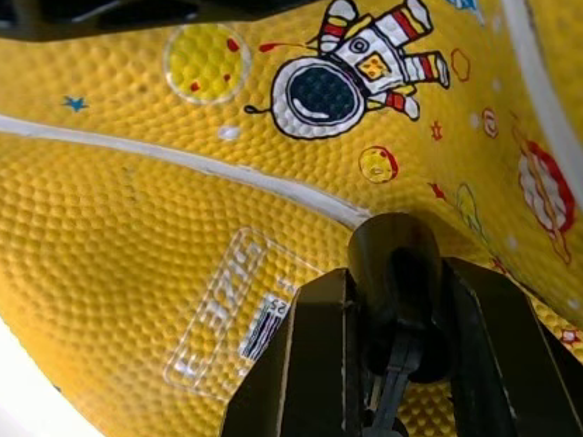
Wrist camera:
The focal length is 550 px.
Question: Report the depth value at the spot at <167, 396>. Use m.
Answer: 0.101 meters

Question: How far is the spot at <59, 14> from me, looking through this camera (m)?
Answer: 0.070 meters

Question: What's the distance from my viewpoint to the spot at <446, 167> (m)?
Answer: 0.094 meters

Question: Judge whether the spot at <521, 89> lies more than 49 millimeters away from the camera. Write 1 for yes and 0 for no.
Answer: 1

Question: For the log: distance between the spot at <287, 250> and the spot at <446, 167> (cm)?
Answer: 3.4 centimeters

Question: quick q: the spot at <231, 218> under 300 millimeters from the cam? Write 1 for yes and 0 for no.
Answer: 1

